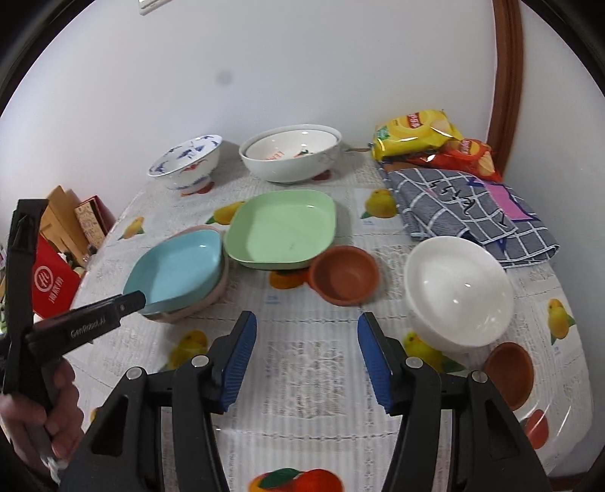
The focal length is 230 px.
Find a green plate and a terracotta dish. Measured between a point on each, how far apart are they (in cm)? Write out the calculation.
Green plate: at (280, 229), depth: about 33.3 cm
Terracotta dish: at (345, 275), depth: about 25.5 cm
Gap across the image: about 10.1 cm
Depth gap = 33.3 - 25.5 = 7.8 cm
Distance = sqrt(gap across the image^2 + depth gap^2) = sqrt(10.1^2 + 7.8^2) = 12.8 cm
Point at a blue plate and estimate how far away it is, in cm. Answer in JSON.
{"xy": [179, 270], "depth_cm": 28.9}
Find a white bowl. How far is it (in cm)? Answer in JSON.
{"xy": [458, 293], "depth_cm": 21.4}
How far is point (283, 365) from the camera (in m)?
0.21
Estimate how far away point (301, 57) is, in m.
0.35
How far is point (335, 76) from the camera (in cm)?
38.8
